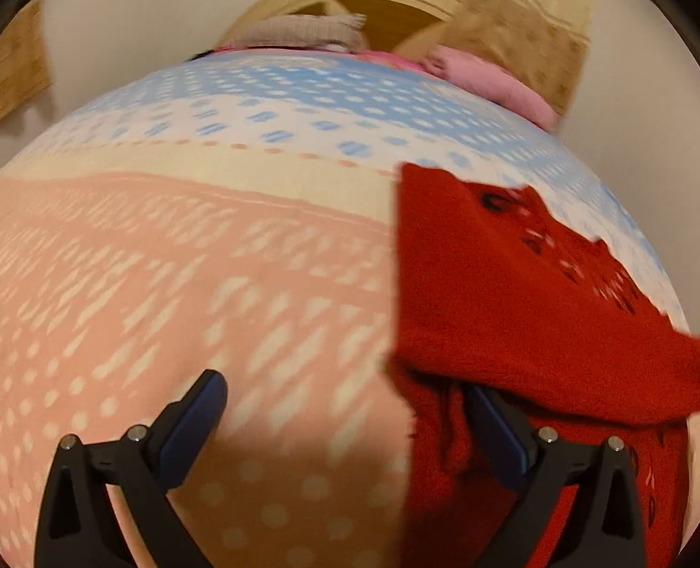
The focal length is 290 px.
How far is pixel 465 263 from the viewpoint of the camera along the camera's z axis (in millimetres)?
146

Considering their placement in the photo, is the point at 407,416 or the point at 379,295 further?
the point at 379,295

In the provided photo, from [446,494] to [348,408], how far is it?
0.055 metres

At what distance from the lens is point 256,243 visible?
153mm

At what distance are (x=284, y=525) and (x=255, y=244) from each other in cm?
13.9

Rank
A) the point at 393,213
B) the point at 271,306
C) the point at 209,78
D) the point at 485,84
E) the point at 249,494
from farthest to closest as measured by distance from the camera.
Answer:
the point at 485,84 > the point at 209,78 > the point at 393,213 > the point at 271,306 > the point at 249,494

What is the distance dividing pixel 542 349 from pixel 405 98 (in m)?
0.523

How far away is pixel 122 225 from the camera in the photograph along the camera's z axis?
143 millimetres

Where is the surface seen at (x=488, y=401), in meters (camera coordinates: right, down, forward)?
(0.051, 0.042, 0.089)

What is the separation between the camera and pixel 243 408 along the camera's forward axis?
98 mm

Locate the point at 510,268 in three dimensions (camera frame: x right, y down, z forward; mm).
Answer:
(93, -10, 146)

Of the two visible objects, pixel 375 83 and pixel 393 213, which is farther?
pixel 375 83

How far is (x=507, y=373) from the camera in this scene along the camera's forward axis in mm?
100

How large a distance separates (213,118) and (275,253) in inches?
9.08

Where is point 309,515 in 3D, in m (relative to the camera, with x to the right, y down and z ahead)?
(-0.014, 0.083, 0.076)

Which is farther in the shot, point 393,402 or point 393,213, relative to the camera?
point 393,213

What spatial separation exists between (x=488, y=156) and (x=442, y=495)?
38.7 centimetres

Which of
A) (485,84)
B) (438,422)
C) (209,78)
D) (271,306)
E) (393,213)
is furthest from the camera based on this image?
(485,84)

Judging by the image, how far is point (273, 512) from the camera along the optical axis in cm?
7.5

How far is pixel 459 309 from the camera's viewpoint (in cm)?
12.6

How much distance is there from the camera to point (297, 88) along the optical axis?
392 millimetres

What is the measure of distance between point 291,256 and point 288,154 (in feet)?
0.392

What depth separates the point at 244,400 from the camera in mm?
100
